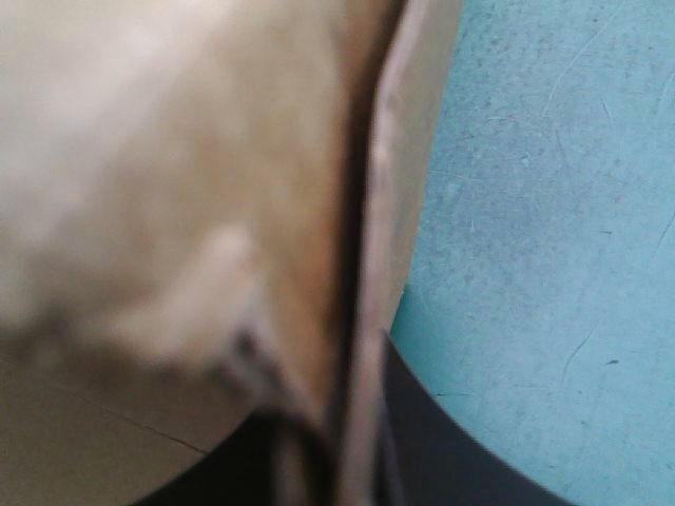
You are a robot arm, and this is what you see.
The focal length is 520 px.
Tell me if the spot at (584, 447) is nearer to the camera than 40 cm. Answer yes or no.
Yes.
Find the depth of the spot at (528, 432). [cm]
About 20.3 cm.
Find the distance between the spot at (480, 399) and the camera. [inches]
About 8.3 in.
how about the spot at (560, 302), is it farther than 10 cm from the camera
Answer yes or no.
Yes.
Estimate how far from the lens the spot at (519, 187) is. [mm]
About 247 mm.
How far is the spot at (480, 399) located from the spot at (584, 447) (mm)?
About 40 mm.
